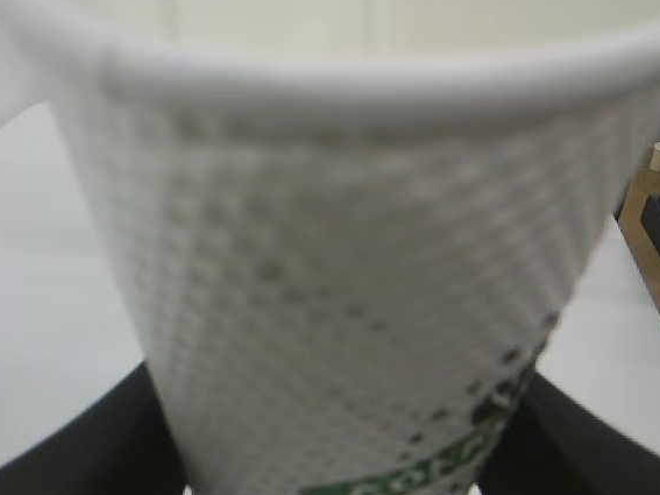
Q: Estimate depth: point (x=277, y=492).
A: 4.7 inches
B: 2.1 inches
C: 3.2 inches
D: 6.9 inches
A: C
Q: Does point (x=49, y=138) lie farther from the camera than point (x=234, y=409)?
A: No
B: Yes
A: B
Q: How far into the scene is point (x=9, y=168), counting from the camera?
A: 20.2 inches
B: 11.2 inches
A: A
